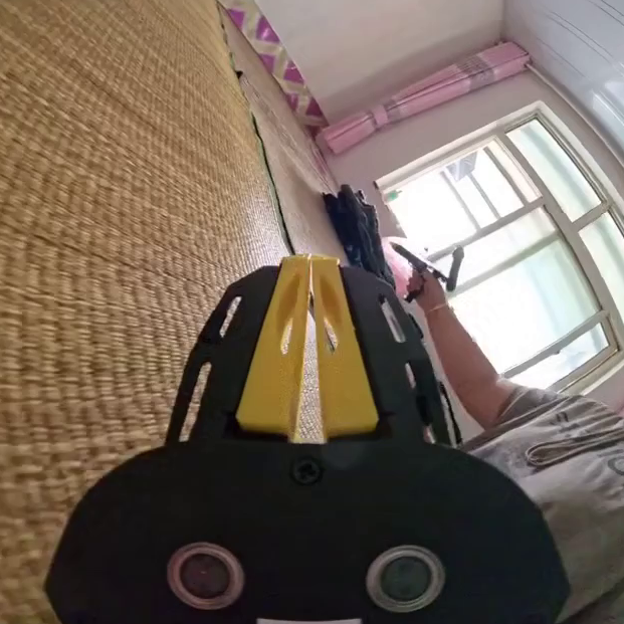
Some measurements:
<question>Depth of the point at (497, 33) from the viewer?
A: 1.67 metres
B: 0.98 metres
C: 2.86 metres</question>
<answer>A</answer>
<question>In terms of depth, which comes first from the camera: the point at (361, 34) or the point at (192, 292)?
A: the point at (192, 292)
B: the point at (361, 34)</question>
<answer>A</answer>
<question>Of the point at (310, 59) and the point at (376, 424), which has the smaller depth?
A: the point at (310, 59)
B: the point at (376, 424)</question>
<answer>B</answer>
